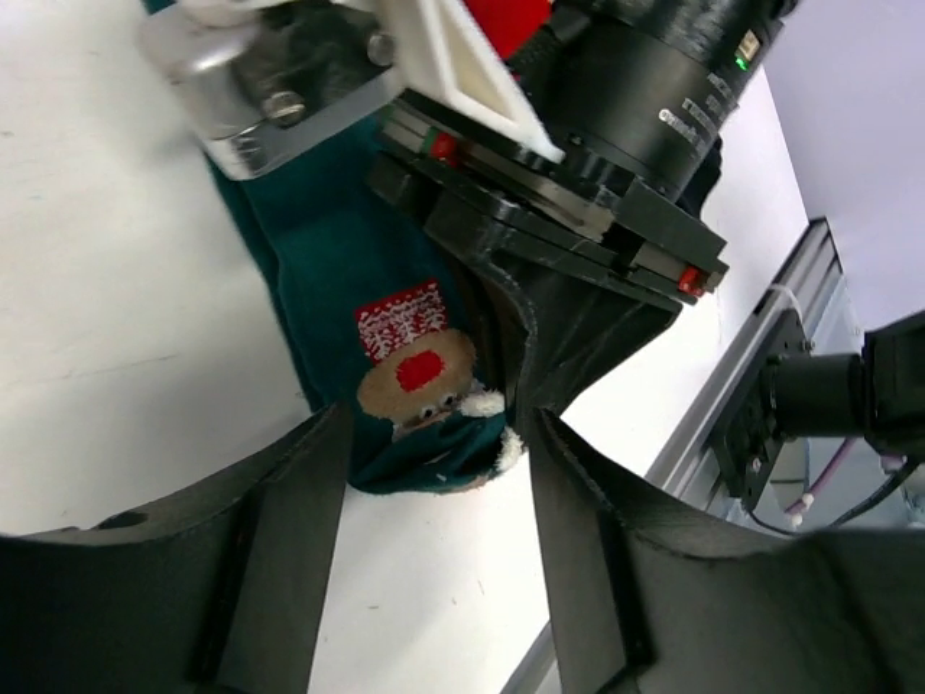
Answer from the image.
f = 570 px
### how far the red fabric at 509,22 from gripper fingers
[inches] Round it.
9in.

